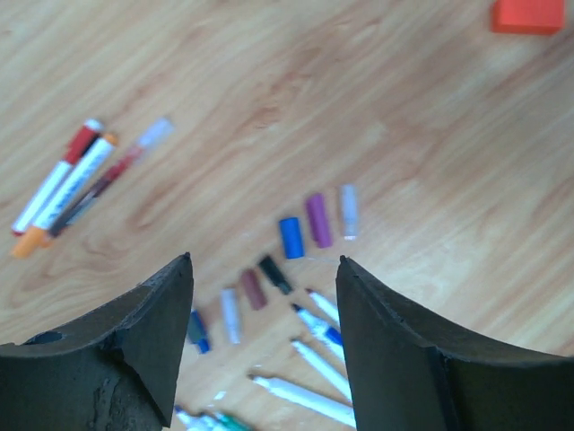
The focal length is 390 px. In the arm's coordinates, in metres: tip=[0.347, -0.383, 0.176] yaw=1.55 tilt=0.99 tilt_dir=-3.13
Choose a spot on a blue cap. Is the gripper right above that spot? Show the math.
Blue cap: at (289, 224)
Spot straight below the gripper: (275, 261)
Error right in the picture: about 0.010 m
Error up in the picture: about 0.028 m
Picture right, in the arm's axes = (cos(yaw), sin(yaw)) = (cos(1.55), sin(1.55)) = (0.021, 1.000)
Picture up, in the arm's axes = (-sin(yaw), cos(yaw)) = (-1.000, 0.021)
Move = error right * picture right + error up * picture up = 0.010 * (0.021, 1.000) + 0.028 * (-1.000, 0.021) = (-0.028, 0.011) m
Target = tip + move = (0.347, -0.383) + (-0.028, 0.011) = (0.319, -0.372) m
Length of the move = sqrt((-0.028)^2 + 0.011^2) = 0.030 m
Lined up (within 0.02 m)? 0.030 >= 0.02, so no
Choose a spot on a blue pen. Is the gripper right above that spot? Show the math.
Blue pen: at (324, 331)
Spot straight below the gripper: (275, 261)
Error right in the picture: about 0.037 m
Error up in the picture: about -0.052 m
Picture right, in the arm's axes = (cos(yaw), sin(yaw)) = (cos(1.55), sin(1.55)) = (0.021, 1.000)
Picture up, in the arm's axes = (-sin(yaw), cos(yaw)) = (-1.000, 0.021)
Move = error right * picture right + error up * picture up = 0.037 * (0.021, 1.000) + (-0.052) * (-1.000, 0.021) = (0.053, 0.036) m
Target = tip + move = (0.347, -0.383) + (0.053, 0.036) = (0.400, -0.347) m
Length of the move = sqrt(0.053^2 + 0.036^2) = 0.064 m
Lined up (within 0.02 m)? 0.064 >= 0.02, so no
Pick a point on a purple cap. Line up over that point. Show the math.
Purple cap: at (316, 202)
Spot straight below the gripper: (275, 261)
Error right in the picture: about 0.031 m
Error up in the picture: about 0.046 m
Picture right, in the arm's axes = (cos(yaw), sin(yaw)) = (cos(1.55), sin(1.55)) = (0.021, 1.000)
Picture up, in the arm's axes = (-sin(yaw), cos(yaw)) = (-1.000, 0.021)
Move = error right * picture right + error up * picture up = 0.031 * (0.021, 1.000) + 0.046 * (-1.000, 0.021) = (-0.045, 0.032) m
Target = tip + move = (0.347, -0.383) + (-0.045, 0.032) = (0.302, -0.351) m
Length of the move = sqrt((-0.045)^2 + 0.032^2) = 0.055 m
Already lined up (within 0.02 m)? 0.055 >= 0.02, so no
